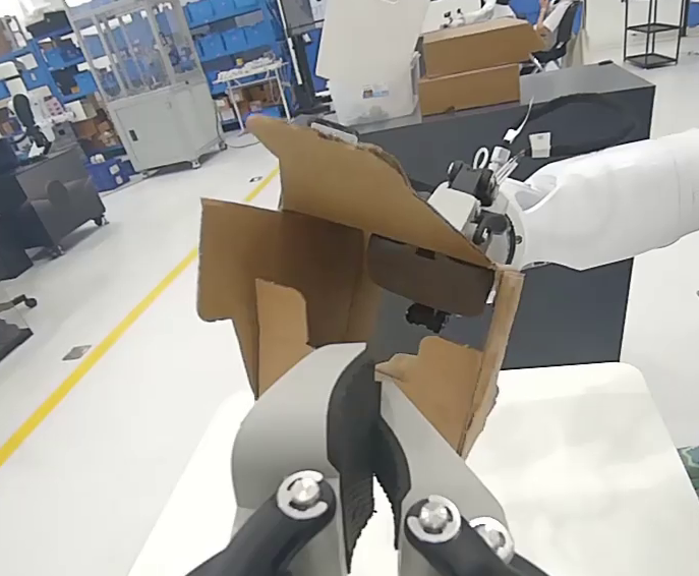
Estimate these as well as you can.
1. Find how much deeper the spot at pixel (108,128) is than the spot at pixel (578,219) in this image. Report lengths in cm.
My estimate is 532 cm.
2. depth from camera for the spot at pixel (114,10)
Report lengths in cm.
The camera is 541 cm from the spot at pixel (114,10).
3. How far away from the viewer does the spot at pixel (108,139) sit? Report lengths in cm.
573 cm or so.
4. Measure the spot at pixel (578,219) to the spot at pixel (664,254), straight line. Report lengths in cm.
It's about 219 cm.
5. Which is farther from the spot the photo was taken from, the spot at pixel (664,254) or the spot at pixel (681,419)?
The spot at pixel (664,254), I'd say.
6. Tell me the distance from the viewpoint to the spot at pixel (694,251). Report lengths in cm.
About 212 cm.
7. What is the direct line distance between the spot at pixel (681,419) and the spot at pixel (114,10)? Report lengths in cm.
That's roughly 612 cm.
